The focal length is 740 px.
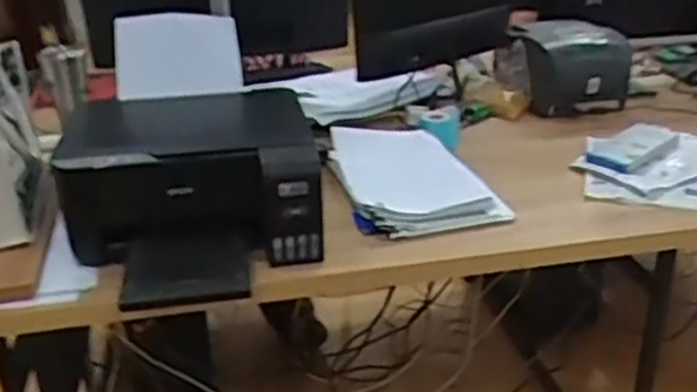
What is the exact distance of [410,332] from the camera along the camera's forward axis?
175.4 centimetres

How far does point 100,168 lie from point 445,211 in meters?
0.54

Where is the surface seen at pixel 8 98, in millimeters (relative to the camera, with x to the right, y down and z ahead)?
(-563, -162, 1235)

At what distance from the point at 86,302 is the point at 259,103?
0.48 m

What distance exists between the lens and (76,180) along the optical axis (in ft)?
3.44

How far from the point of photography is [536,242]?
45.76 inches

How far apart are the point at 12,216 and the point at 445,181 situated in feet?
2.25

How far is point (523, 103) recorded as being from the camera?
170.0 centimetres

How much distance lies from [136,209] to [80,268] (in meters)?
0.12

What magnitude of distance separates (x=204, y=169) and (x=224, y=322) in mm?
968

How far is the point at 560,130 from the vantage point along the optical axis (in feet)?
5.28

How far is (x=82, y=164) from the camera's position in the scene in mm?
1029

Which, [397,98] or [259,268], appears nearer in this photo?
[259,268]

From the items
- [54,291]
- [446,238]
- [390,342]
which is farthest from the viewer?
[390,342]

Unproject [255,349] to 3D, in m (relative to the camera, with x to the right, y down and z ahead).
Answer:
(-0.240, 0.394, 1.914)

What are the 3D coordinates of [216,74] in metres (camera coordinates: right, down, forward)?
(-0.239, -0.220, 1.348)

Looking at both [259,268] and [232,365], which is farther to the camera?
[232,365]

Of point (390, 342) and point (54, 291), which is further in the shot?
point (390, 342)

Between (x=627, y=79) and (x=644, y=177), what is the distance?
701 millimetres

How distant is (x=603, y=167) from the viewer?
1364 mm

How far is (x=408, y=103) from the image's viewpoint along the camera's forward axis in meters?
1.65

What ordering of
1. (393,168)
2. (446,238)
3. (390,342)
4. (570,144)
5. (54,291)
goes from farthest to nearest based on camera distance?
1. (390,342)
2. (570,144)
3. (393,168)
4. (446,238)
5. (54,291)

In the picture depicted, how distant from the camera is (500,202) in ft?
4.04
